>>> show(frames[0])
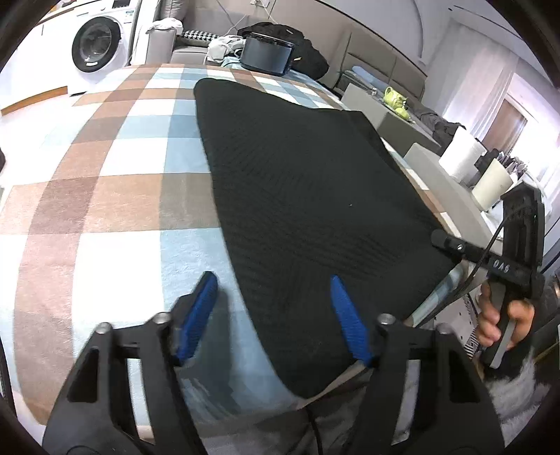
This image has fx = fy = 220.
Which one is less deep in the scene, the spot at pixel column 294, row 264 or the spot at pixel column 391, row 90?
the spot at pixel column 294, row 264
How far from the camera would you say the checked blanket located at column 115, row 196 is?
around 16.1 centimeters
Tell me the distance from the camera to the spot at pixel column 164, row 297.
around 12.6 centimeters
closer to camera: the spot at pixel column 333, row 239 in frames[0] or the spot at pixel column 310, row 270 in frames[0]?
the spot at pixel column 310, row 270 in frames[0]
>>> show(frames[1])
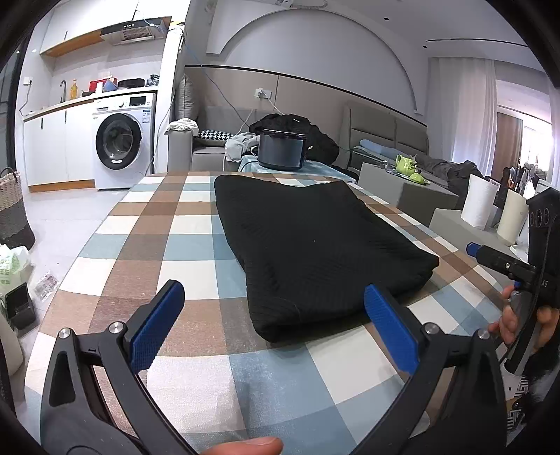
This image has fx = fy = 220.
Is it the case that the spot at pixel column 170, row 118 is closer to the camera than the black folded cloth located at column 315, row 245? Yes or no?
no
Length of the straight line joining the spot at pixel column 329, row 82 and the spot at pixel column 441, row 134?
around 212.7 centimeters
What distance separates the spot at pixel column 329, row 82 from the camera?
around 236.0 centimeters
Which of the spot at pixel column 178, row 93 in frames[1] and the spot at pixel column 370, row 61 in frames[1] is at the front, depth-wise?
the spot at pixel column 178, row 93 in frames[1]
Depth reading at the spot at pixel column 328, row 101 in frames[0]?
around 62.7 centimeters
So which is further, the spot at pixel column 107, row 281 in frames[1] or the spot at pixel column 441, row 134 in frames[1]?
the spot at pixel column 441, row 134 in frames[1]
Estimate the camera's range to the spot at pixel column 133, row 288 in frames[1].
around 20.6 centimeters
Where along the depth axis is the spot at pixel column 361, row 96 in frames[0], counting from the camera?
around 89.4 centimeters
